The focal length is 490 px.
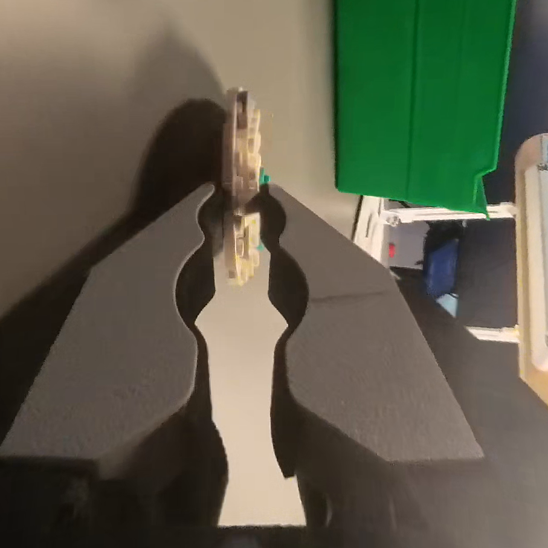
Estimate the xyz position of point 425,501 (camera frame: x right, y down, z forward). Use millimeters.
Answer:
(18, 27, 64)

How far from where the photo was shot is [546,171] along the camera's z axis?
0.497m

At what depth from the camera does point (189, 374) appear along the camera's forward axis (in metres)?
0.077

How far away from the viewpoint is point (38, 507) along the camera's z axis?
0.198 feet

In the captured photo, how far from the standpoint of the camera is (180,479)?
6.51 inches

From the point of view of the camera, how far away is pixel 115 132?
0.112m

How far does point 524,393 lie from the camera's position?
3.06 inches

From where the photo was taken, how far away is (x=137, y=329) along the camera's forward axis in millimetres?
84

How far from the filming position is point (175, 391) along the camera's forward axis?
7.4 centimetres

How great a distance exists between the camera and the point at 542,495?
0.214 feet
